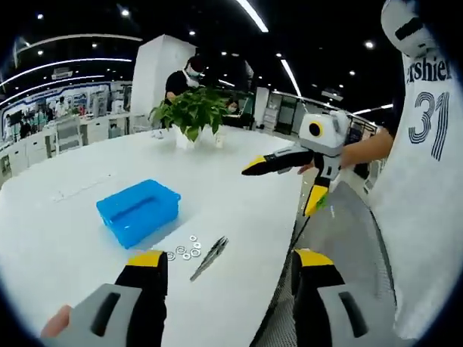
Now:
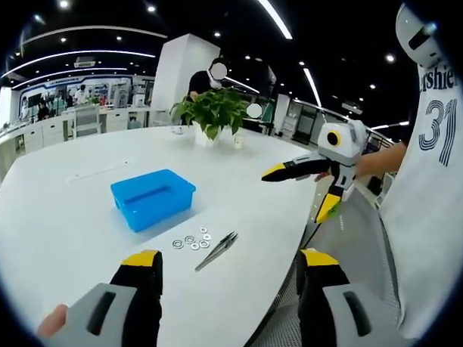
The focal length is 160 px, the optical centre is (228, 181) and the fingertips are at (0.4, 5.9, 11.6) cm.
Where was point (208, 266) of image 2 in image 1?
[202, 275]
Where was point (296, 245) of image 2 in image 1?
[287, 242]
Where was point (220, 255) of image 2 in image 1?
[212, 263]
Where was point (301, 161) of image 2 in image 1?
[282, 153]
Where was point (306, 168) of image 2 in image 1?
[288, 161]
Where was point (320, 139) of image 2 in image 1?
[301, 131]
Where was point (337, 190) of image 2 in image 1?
[324, 181]
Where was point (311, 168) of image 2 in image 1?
[293, 161]
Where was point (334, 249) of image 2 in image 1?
[326, 240]
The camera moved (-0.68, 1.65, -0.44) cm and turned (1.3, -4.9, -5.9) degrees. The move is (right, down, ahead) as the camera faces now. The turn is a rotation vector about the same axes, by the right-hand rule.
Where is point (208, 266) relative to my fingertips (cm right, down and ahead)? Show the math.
Same point in image 1: (202, 275)
Lens distortion: too large to triangulate
Estimated depth: about 23.5 cm
Right of the camera: about -3.3 cm
Down from the camera: about 14.1 cm
Offset = (right, down, depth) - fingertips = (-3.3, 14.1, 23.5) - (0.4, 5.9, 11.6) = (-3.7, 8.2, 11.9) cm
Between the fingers? no
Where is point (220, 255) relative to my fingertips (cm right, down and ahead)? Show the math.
Same point in image 1: (212, 263)
Lens distortion: too large to triangulate
Estimated depth: about 26.1 cm
Right of the camera: about -1.4 cm
Down from the camera: about 13.2 cm
Offset = (right, down, depth) - fingertips = (-1.4, 13.2, 26.1) - (0.4, 5.9, 11.6) = (-1.8, 7.3, 14.5) cm
Between the fingers? no
